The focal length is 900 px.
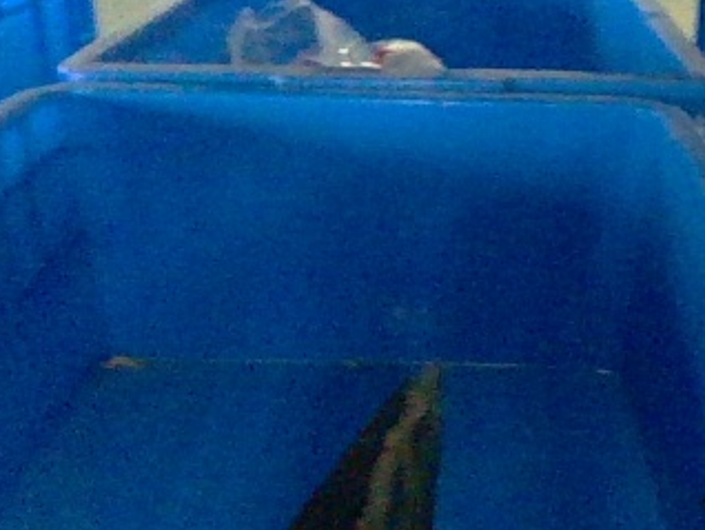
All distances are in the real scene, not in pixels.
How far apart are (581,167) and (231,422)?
8.60 inches

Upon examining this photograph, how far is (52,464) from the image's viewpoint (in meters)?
0.458

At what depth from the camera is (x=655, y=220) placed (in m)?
0.399

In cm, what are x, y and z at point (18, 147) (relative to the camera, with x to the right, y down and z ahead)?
(-14.9, -5.4, 43.6)

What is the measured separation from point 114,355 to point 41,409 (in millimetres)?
71

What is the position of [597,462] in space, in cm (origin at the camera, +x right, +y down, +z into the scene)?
(11.5, 9.3, 41.4)

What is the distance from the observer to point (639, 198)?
421 millimetres

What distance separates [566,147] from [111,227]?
240 mm

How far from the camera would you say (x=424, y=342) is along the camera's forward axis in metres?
0.493

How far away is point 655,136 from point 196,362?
276mm

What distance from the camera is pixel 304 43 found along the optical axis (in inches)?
26.74

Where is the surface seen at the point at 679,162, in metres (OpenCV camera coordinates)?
(0.141, -0.044, 0.370)

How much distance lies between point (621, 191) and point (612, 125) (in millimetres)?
34

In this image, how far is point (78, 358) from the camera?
1.627 ft

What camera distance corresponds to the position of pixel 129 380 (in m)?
0.508

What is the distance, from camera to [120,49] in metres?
0.541

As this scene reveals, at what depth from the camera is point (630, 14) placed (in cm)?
64.2
